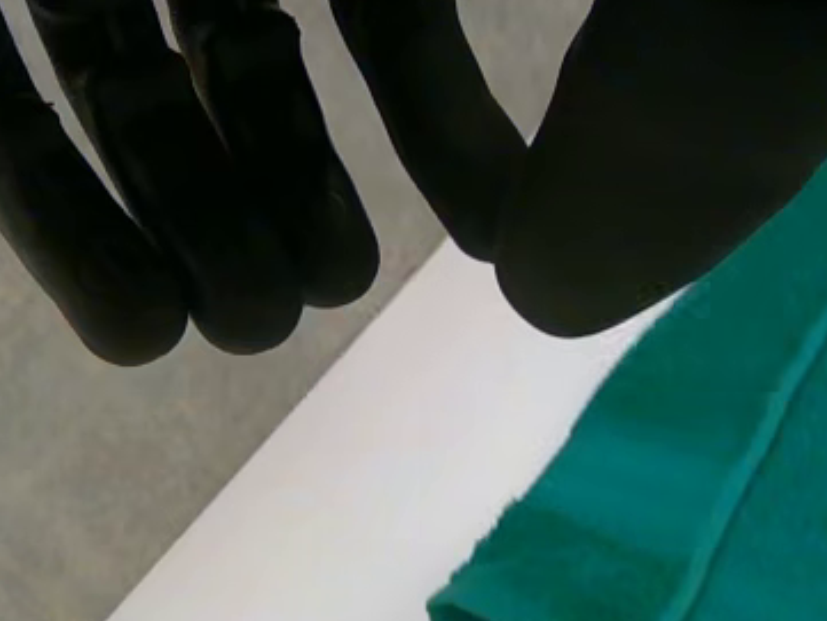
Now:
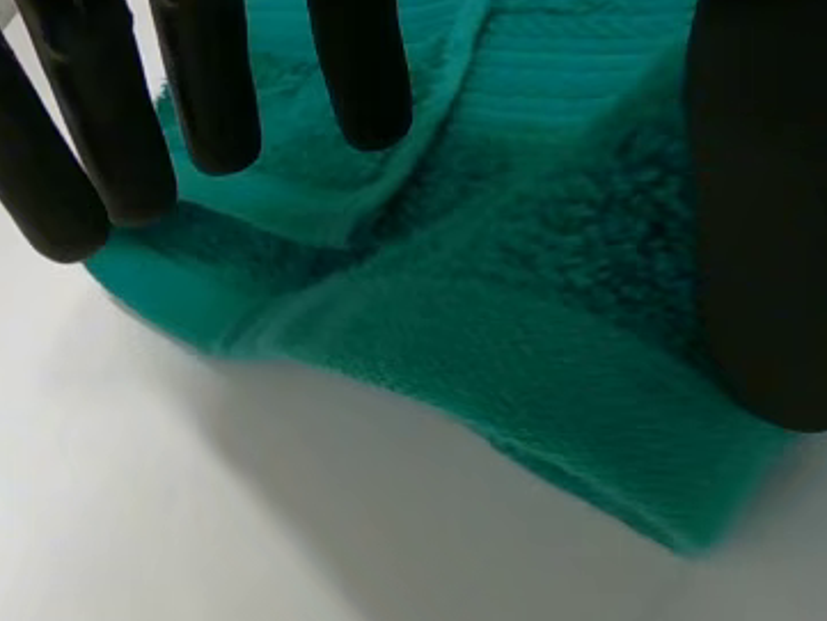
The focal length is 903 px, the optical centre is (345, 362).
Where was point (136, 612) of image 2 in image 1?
out of view
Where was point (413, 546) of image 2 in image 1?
out of view
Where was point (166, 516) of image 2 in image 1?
out of view
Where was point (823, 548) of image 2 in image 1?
out of view
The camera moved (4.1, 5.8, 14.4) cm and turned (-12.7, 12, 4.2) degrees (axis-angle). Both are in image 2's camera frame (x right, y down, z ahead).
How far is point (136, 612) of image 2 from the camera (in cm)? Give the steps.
Match in image 1: out of view, so can't triangulate
Depth ≈ 18.7 cm
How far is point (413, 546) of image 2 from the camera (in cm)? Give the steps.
Match in image 1: out of view, so can't triangulate
Depth ≈ 15.1 cm
